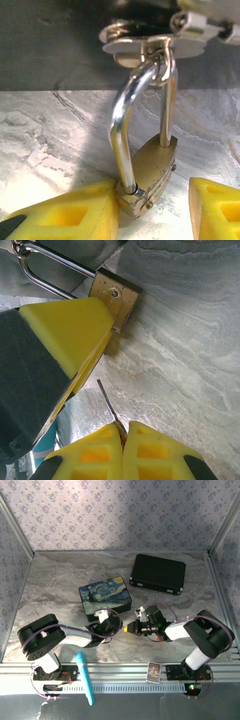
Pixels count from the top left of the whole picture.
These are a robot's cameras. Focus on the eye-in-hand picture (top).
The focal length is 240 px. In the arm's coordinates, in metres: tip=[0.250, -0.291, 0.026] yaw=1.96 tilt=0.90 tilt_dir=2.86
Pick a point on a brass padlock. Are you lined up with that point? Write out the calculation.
Brass padlock: at (150, 168)
Going straight down, the gripper lands at: (152, 191)
Offset right in the picture ≈ -0.005 m
Offset up in the picture ≈ 0.009 m
Picture right, in the arm's axes = (cos(yaw), sin(yaw)) = (cos(1.96), sin(1.96)) = (-0.379, 0.925)
Picture up, in the arm's axes = (-sin(yaw), cos(yaw)) = (-0.925, -0.379)
Move = offset right · picture right + offset up · picture up = -0.005 · (-0.379, 0.925) + 0.009 · (-0.925, -0.379) = (-0.006, -0.008) m
New position = tip + move = (0.250, -0.291) + (-0.006, -0.008) = (0.244, -0.299) m
Length of the move = √((-0.006)² + (-0.008)²) = 0.010 m
Lined up (within 0.02 m)? 0.010 < 0.02, so yes
